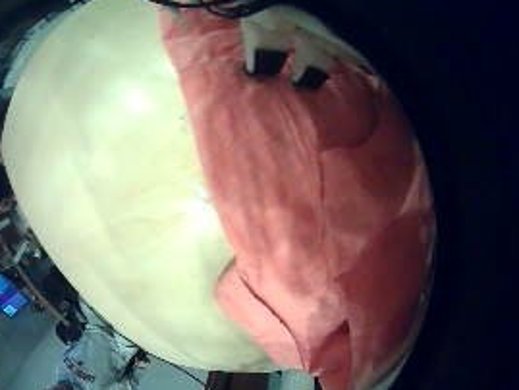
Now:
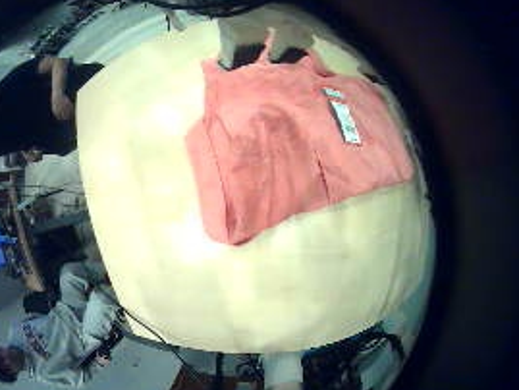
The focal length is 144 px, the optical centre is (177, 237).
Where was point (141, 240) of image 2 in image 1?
[126, 313]
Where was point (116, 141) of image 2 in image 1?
[46, 216]
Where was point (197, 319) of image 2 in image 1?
[207, 360]
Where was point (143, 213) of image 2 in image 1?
[114, 294]
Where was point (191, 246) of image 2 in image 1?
[178, 325]
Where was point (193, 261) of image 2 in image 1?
[186, 334]
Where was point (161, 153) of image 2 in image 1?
[93, 235]
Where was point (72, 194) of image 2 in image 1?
hidden
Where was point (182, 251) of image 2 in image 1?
[170, 327]
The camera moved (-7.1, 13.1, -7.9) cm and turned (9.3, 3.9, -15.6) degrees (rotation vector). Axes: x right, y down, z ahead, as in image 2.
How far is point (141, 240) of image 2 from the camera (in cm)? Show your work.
Match in image 1: (126, 313)
Lens distortion: too large to triangulate
Estimated depth: about 27.4 cm
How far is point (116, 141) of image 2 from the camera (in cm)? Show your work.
Match in image 1: (46, 216)
Lens distortion: too large to triangulate
Estimated depth: about 23.7 cm
